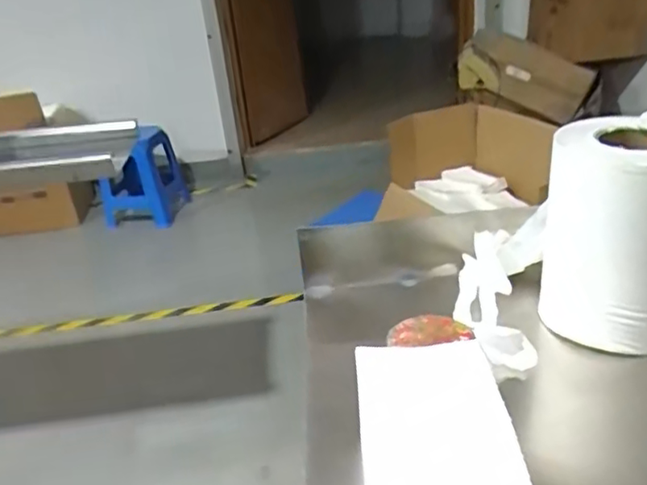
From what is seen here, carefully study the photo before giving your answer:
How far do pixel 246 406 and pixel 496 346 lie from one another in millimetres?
1475

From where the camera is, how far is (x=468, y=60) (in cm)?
237.1

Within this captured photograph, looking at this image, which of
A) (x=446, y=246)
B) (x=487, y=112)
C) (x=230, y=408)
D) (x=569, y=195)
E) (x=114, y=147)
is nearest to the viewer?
(x=569, y=195)

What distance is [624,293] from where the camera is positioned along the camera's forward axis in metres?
0.665

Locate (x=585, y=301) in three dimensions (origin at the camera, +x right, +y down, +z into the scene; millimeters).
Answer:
(304, 69, 709)

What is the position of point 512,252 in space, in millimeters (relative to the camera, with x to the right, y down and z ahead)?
(257, 14, 834)

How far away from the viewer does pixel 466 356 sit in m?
0.556

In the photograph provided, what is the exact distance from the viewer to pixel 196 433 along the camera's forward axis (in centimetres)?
205.8

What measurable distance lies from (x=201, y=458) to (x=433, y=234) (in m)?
1.530

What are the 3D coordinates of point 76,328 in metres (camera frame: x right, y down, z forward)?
(-1.031, 0.359, 2.595)

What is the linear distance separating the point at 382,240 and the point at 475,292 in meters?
0.159

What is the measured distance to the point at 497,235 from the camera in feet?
2.735

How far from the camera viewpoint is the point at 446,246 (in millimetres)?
868

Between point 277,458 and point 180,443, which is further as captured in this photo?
point 180,443

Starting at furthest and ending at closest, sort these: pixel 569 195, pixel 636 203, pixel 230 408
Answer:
pixel 230 408 > pixel 569 195 > pixel 636 203

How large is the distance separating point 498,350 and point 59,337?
87.10 inches

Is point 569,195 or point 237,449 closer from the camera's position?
point 569,195

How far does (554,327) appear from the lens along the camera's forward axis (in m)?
0.759

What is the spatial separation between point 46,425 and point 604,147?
6.449 ft

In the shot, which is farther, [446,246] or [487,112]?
[487,112]

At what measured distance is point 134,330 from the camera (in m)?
2.572

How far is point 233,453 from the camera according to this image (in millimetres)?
2068

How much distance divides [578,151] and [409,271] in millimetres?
290
